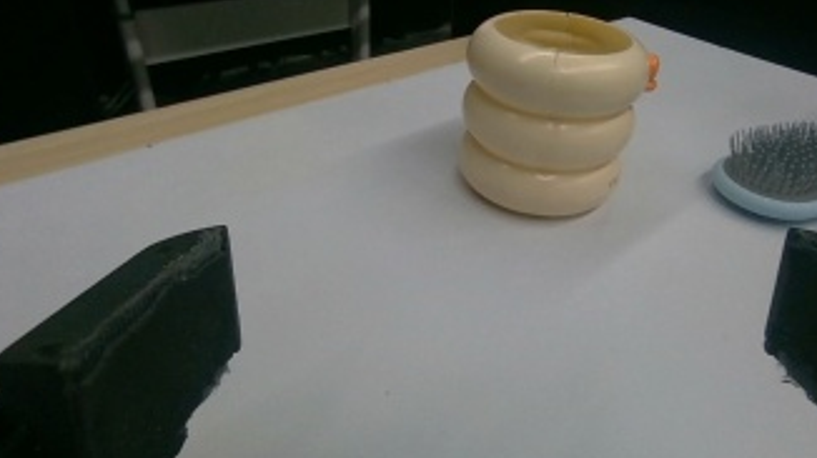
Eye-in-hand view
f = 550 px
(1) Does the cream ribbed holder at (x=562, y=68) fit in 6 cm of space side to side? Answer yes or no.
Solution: No
